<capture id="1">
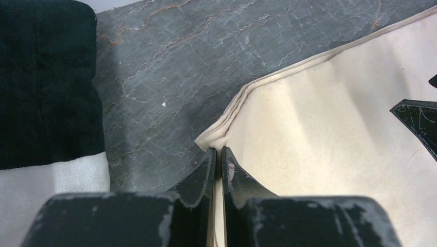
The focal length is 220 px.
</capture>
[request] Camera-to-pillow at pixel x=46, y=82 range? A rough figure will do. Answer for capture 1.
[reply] 6 inches or so.
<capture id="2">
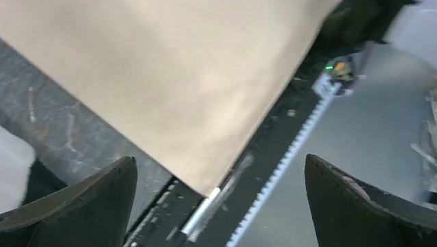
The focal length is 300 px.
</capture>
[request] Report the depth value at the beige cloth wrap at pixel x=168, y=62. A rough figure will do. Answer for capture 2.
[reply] Looks like 14 inches.
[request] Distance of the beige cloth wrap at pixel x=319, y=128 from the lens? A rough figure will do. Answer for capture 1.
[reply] Depth: 10 inches.
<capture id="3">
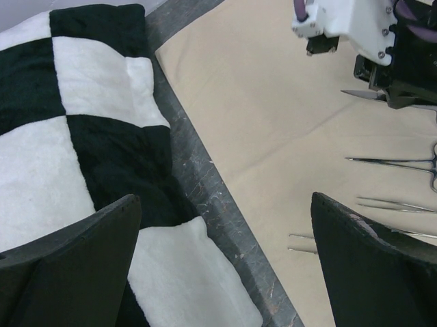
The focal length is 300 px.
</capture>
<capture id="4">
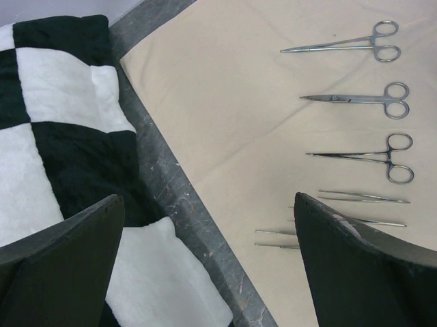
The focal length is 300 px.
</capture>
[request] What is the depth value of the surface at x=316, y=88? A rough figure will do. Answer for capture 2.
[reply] The depth is 18 inches.
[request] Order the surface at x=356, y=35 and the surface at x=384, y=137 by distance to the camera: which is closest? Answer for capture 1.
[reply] The surface at x=384, y=137 is nearer the lens.
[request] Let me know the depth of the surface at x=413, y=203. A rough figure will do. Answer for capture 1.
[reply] About 10 inches from the camera.
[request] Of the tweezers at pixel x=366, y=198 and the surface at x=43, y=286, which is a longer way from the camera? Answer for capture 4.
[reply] I think the tweezers at pixel x=366, y=198.
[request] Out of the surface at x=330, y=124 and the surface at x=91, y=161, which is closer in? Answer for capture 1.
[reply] The surface at x=91, y=161, it seems.
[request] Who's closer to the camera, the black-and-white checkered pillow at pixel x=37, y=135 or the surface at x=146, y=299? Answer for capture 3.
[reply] The surface at x=146, y=299 is nearer.
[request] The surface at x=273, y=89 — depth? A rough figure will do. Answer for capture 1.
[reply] I'd estimate 10 inches.
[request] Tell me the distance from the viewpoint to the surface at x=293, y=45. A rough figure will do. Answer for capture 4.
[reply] Around 18 inches.
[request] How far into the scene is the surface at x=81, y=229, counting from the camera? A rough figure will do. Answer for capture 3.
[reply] I'd say 4 inches.
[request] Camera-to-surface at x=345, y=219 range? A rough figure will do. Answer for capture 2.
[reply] Around 4 inches.
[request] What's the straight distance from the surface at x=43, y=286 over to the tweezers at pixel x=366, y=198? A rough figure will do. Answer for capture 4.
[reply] I get 14 inches.
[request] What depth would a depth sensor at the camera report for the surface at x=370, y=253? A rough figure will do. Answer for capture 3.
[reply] About 3 inches from the camera.
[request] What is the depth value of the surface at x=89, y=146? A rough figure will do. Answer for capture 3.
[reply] 13 inches, roughly.
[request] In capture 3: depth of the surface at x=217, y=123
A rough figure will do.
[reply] Maybe 18 inches.
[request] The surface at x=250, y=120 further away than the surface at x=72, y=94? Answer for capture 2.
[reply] yes
